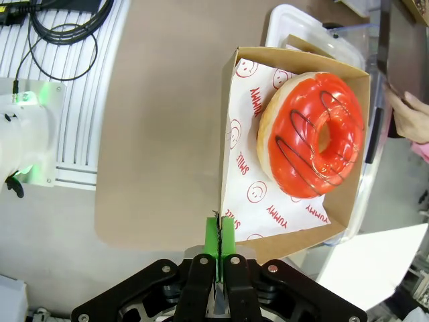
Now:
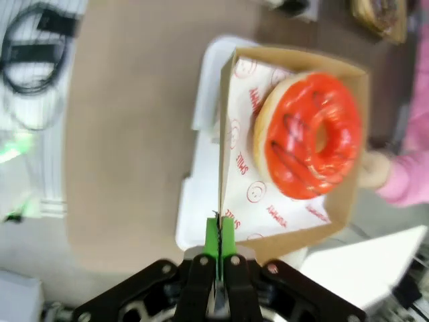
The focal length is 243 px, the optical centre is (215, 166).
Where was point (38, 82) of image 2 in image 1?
[70, 31]
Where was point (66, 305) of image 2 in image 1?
[53, 312]
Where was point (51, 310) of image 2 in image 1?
[36, 316]
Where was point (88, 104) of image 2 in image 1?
[146, 42]
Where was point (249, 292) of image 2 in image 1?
on the gripper
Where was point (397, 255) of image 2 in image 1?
[404, 253]
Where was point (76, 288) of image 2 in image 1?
[65, 292]
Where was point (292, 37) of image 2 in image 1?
[335, 19]
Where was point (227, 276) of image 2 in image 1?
on the gripper
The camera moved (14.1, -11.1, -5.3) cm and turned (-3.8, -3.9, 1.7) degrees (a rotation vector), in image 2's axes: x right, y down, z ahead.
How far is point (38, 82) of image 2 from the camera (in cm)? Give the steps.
In image 1: (70, 31)
Lens distortion: too large to triangulate
Estimated depth ≈ 46.3 cm
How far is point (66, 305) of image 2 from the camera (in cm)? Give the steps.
In image 1: (53, 312)
Lens distortion: too large to triangulate
Estimated depth ≈ 155.7 cm
